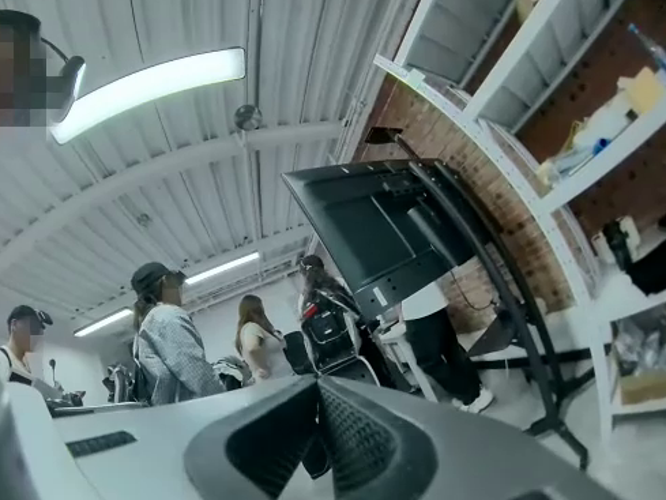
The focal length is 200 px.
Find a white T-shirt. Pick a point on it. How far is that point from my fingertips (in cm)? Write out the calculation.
Where the fingertips would meet: at (304, 375), depth: about 10.7 cm
White T-shirt: at (425, 303), depth: about 125.9 cm
Ahead = object depth - fingertip depth = 125.9 - 10.7 = 115.2 cm
Right of the fingertips: about 72.6 cm
Down from the fingertips: about 10.5 cm
Total distance = sqrt(ahead^2 + right^2 + down^2) = sqrt(115.2^2 + 72.6^2 + 10.5^2) = 136.6 cm
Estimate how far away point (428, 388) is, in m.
1.348
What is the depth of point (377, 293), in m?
0.644
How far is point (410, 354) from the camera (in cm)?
142.2
